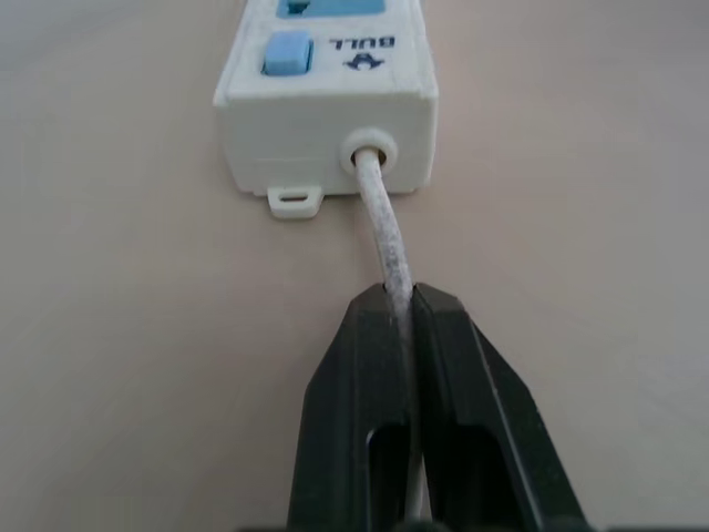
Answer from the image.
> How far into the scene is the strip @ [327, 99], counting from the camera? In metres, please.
~0.112 m
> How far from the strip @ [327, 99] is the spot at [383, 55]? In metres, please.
~0.022 m
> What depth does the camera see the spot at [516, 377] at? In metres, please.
~0.067 m
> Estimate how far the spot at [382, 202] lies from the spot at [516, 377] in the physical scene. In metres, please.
~0.051 m
